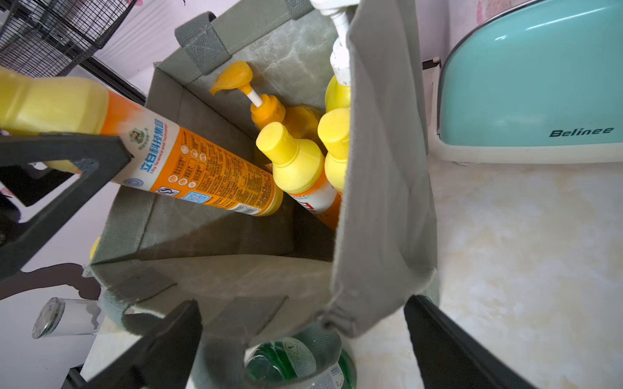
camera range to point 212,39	215 mm
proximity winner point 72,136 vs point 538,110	point 72,136
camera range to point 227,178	212 mm
